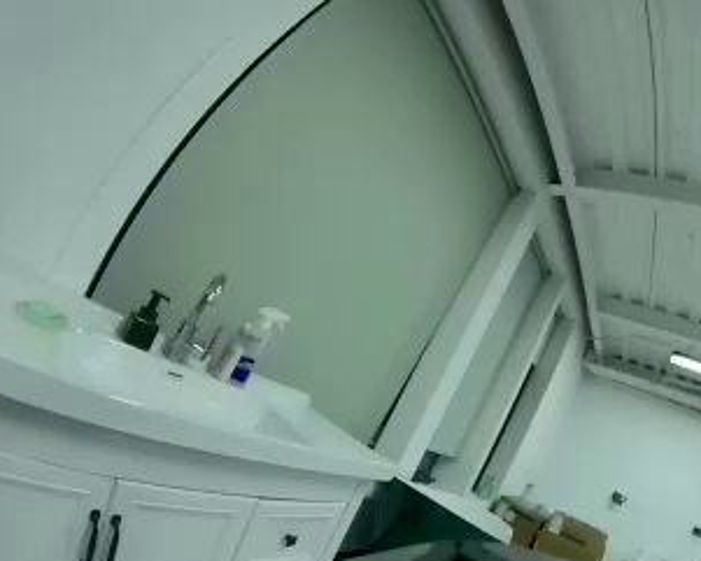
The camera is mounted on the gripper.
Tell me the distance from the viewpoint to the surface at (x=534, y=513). The camera is 243.5 centimeters from the surface at (x=534, y=513).
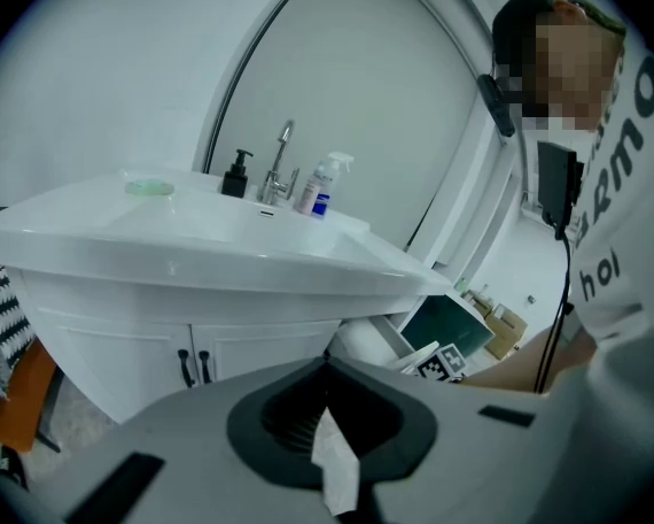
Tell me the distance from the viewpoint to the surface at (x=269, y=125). The camera is 62.1 centimeters from the surface at (x=269, y=125).
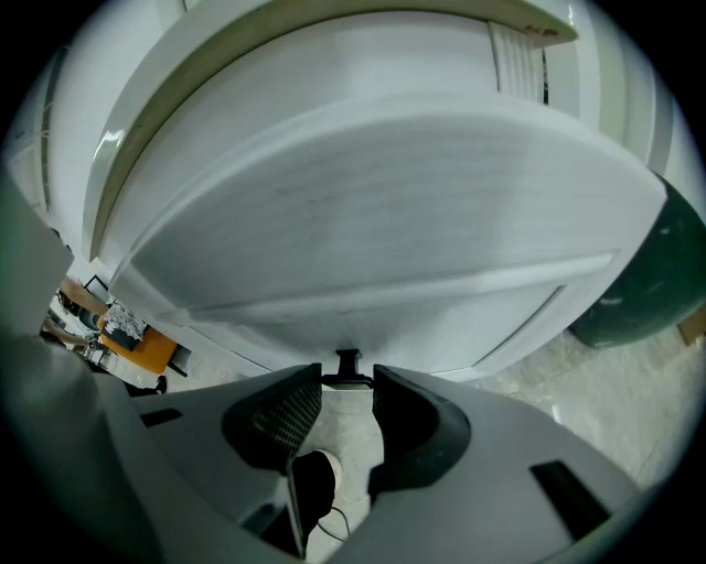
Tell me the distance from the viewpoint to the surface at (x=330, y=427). The camera is 43.6 centimeters from the surface at (x=330, y=427).
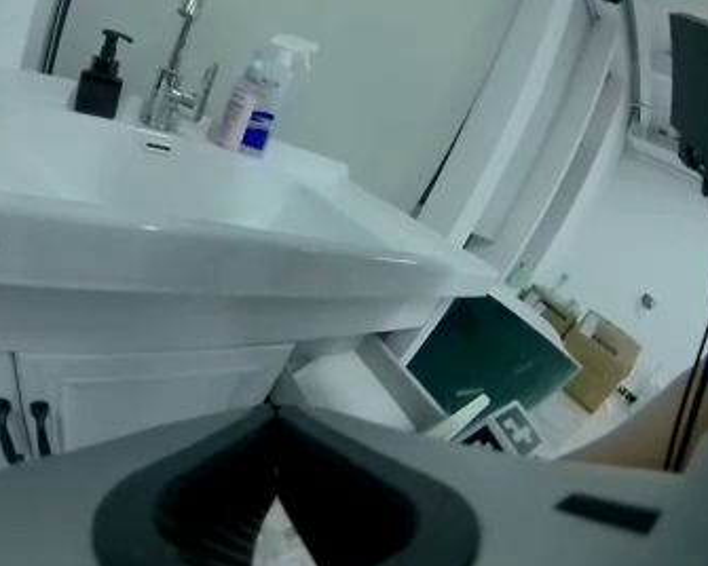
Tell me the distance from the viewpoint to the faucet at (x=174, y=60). The camera is 39.5 centimeters from the faucet at (x=174, y=60).
